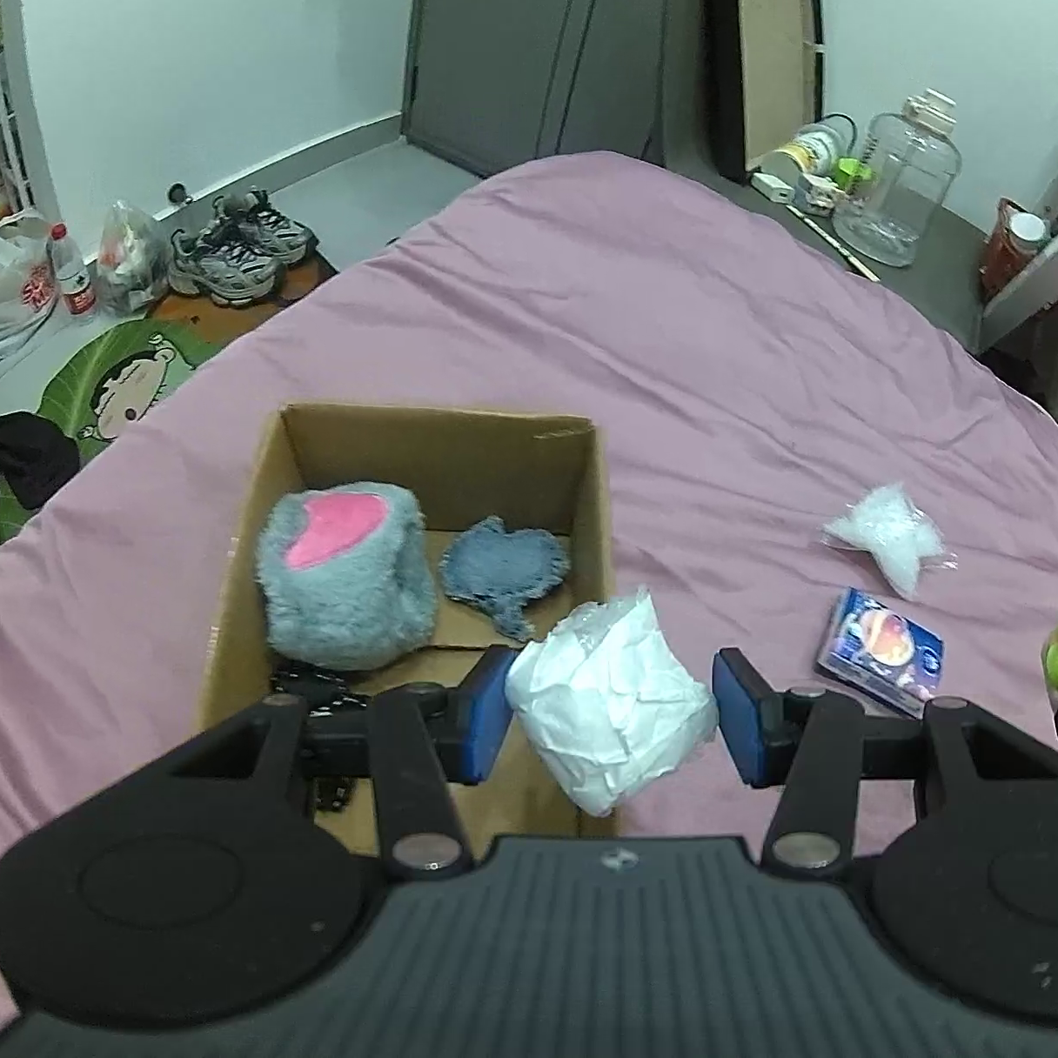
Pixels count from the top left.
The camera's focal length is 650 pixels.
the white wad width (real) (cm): 3.4
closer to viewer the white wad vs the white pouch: white wad
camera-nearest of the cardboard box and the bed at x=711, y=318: cardboard box
